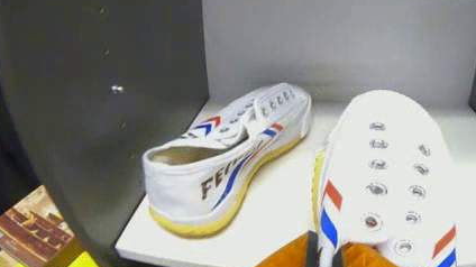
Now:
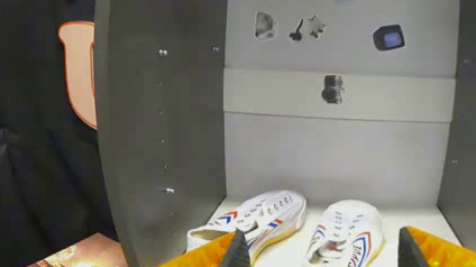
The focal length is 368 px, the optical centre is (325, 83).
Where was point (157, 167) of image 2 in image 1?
[101, 53]
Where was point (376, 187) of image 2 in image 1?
[398, 77]
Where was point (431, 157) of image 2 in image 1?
[463, 43]
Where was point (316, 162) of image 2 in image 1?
[320, 43]
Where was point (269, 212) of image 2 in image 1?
[264, 114]
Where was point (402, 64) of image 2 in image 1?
out of view
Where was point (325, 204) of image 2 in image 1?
[340, 101]
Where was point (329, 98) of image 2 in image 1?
out of view
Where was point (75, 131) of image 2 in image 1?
hidden
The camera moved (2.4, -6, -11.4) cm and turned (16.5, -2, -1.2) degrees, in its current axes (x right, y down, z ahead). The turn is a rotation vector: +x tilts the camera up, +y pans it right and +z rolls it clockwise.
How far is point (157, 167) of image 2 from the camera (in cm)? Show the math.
In image 1: (101, 53)
Lens distortion: too large to triangulate
Estimated depth ≈ 33.3 cm
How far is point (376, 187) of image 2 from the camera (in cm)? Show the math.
In image 1: (398, 77)
Lens distortion: too large to triangulate
Estimated depth ≈ 55.3 cm
